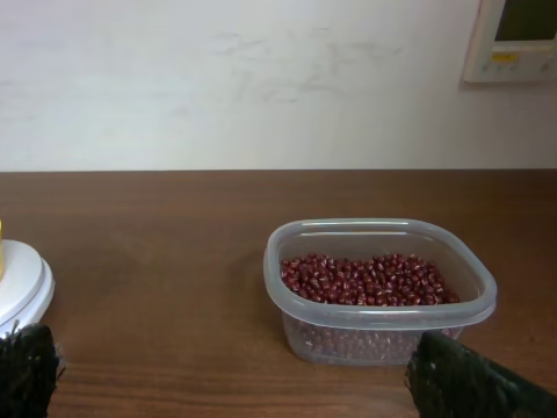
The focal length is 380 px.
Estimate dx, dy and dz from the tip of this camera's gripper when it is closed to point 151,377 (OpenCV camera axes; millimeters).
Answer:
(-86, 94, 182)

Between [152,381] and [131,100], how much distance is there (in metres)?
0.431

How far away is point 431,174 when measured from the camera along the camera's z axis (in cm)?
63.2

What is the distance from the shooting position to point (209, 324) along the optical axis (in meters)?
0.327

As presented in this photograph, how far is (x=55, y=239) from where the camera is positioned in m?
0.428

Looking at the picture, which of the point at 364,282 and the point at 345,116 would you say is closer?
the point at 364,282

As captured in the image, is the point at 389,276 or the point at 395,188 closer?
the point at 389,276

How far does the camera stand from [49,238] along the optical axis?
1.412ft

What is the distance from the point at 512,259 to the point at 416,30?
1.087 feet

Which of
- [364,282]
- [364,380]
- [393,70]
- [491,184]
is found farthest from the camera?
[491,184]

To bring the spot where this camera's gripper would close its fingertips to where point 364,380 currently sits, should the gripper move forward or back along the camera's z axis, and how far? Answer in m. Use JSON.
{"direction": "forward", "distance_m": 0.194}

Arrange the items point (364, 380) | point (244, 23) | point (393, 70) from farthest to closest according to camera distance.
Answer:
point (393, 70), point (244, 23), point (364, 380)

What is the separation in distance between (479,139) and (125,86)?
1.846 feet

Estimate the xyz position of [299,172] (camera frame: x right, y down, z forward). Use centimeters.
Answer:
(3.3, -6.0, 62.6)

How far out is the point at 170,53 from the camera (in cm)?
53.1

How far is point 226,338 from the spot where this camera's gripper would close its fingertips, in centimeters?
23.5

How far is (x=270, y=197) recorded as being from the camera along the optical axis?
1.782ft

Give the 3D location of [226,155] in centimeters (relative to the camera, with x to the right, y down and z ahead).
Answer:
(-8.6, -8.8, 61.3)

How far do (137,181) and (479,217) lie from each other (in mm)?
488

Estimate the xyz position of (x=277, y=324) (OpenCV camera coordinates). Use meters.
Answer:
(-0.001, 0.101, 0.332)

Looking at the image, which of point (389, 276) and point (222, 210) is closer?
point (389, 276)

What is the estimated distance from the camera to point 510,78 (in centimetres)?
58.6

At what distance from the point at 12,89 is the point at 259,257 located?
1.530 feet

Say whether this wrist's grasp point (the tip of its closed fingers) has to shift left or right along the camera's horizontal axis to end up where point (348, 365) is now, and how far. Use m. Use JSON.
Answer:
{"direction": "right", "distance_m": 0.064}

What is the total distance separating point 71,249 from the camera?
1.357 ft

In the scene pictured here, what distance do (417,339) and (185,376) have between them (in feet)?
0.559

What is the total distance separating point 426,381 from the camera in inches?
3.73
